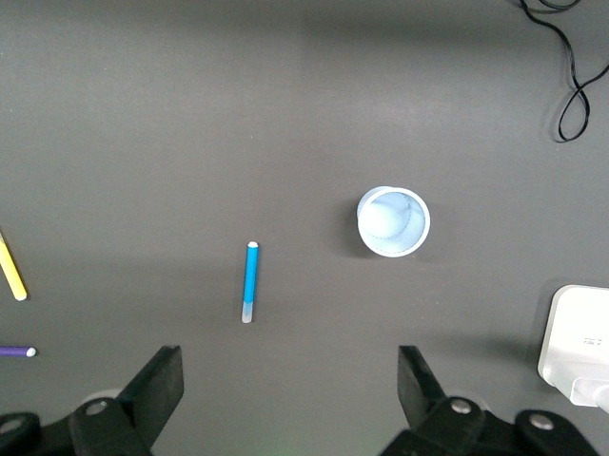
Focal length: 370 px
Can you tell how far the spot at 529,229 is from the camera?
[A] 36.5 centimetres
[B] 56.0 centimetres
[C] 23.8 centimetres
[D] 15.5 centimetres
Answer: [B] 56.0 centimetres
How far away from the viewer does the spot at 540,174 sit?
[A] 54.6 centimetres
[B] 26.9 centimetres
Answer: [A] 54.6 centimetres
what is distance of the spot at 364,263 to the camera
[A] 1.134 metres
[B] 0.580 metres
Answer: [B] 0.580 metres
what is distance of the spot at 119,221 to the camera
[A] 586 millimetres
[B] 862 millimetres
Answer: [A] 586 millimetres
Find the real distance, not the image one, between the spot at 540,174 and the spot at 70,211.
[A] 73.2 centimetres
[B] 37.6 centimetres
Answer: [A] 73.2 centimetres
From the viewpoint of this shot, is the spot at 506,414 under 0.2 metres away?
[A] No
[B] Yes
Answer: [A] No
